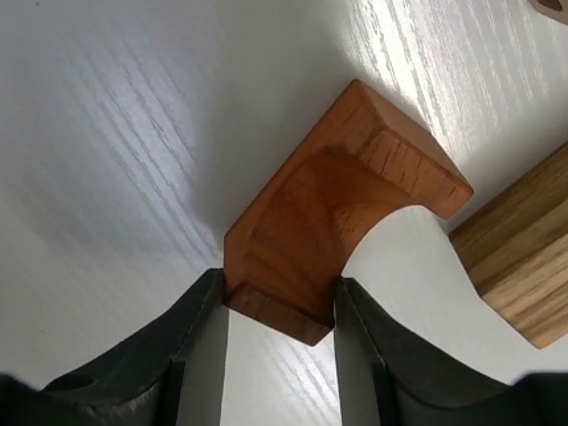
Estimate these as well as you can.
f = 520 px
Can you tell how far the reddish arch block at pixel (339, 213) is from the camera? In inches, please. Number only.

5.5

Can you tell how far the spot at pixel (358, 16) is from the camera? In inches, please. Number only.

4.9

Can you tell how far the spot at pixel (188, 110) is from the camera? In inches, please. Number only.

5.3

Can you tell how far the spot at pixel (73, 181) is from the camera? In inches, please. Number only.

5.7

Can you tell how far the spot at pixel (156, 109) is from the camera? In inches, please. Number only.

5.3

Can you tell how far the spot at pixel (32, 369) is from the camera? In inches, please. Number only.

7.1

